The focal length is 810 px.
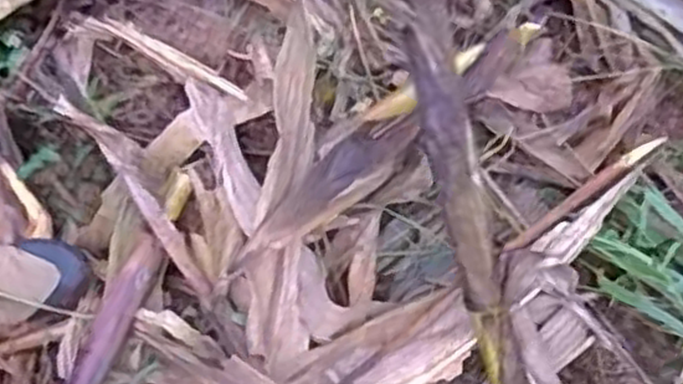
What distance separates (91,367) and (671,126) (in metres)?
0.614

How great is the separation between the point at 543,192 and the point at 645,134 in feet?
0.352

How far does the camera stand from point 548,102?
0.770 meters

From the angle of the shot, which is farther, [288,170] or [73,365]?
[73,365]

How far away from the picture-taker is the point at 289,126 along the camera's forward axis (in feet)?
2.417

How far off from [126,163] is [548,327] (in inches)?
17.72

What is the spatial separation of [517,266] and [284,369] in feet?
0.801

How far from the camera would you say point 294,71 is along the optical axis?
740mm

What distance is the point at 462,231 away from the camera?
614 mm

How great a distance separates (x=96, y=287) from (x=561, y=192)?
1.645ft

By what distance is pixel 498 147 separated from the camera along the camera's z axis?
2.458 feet

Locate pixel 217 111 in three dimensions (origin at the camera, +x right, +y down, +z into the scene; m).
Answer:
(-0.124, -0.085, 0.870)

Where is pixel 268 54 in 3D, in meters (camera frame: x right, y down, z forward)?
(-0.074, -0.149, 0.887)

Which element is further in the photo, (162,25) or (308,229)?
(162,25)

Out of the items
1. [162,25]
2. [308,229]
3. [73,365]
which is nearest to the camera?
[308,229]

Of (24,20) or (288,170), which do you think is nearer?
(288,170)

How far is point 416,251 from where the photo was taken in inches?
29.91

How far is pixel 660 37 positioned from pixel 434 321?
1.135 feet

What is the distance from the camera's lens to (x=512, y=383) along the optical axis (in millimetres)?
651

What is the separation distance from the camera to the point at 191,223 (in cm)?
86.6

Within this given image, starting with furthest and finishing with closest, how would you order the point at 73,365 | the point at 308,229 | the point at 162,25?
1. the point at 162,25
2. the point at 73,365
3. the point at 308,229

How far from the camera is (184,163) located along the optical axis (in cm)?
87.6

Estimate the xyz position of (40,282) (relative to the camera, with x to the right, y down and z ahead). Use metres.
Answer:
(-0.303, 0.093, 0.886)
